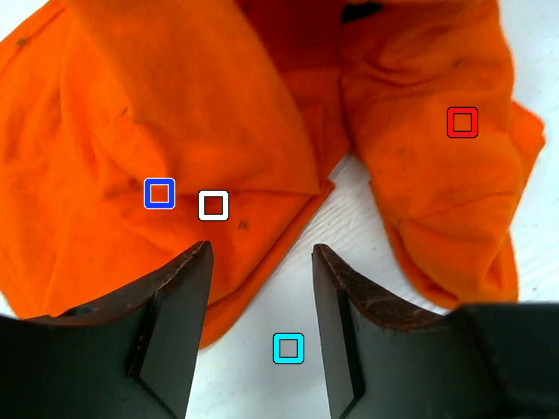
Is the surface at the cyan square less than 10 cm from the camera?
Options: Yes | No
No
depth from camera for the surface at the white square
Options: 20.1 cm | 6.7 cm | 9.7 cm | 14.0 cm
20.1 cm
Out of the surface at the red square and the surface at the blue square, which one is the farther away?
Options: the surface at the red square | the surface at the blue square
the surface at the blue square
